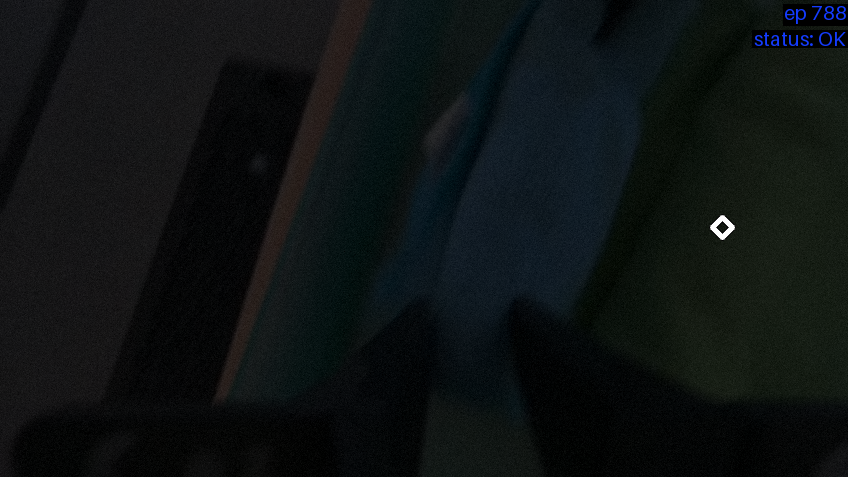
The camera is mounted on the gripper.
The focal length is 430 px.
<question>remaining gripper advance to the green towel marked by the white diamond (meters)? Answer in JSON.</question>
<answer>{"estimate_m": 0.020}</answer>
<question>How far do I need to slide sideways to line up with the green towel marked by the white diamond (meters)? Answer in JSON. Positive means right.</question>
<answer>{"right_m": 0.074}</answer>
